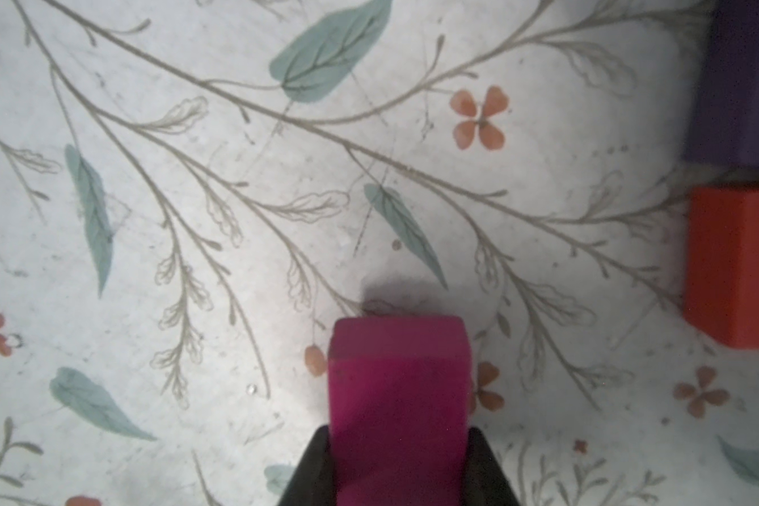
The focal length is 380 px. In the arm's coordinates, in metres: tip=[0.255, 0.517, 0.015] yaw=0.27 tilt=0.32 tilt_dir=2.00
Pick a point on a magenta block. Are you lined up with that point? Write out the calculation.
Magenta block: pixel (397, 389)
Spot straight below the gripper: (405, 449)
Gap right in the picture ≈ -0.001 m
Gap up in the picture ≈ 0.024 m
Picture right, in the arm's axes = (cos(yaw), sin(yaw)) = (cos(0.27), sin(0.27)) = (0.964, 0.267)
Picture up, in the arm's axes = (-sin(yaw), cos(yaw)) = (-0.267, 0.964)
Move = gap right × picture right + gap up × picture up = -0.001 × (0.964, 0.267) + 0.024 × (-0.267, 0.964) = (-0.007, 0.023) m
Target = tip + move = (0.255, 0.517) + (-0.007, 0.023) = (0.248, 0.540) m
Length of the move = √((-0.007)² + 0.023²) = 0.024 m
Lined up (within 0.02 m)? 0.024 ≥ 0.02, so no
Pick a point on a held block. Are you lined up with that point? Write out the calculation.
Held block: pixel (397, 430)
Spot straight below the gripper: (405, 449)
Gap right in the picture ≈ -0.001 m
Gap up in the picture ≈ 0.015 m
Picture right, in the arm's axes = (cos(yaw), sin(yaw)) = (cos(0.27), sin(0.27)) = (0.964, 0.267)
Picture up, in the arm's axes = (-sin(yaw), cos(yaw)) = (-0.267, 0.964)
Move = gap right × picture right + gap up × picture up = -0.001 × (0.964, 0.267) + 0.015 × (-0.267, 0.964) = (-0.005, 0.014) m
Target = tip + move = (0.255, 0.517) + (-0.005, 0.014) = (0.250, 0.531) m
Length of the move = √((-0.005)² + 0.014²) = 0.015 m
Lined up (within 0.02 m)? 0.015 < 0.02, so yes
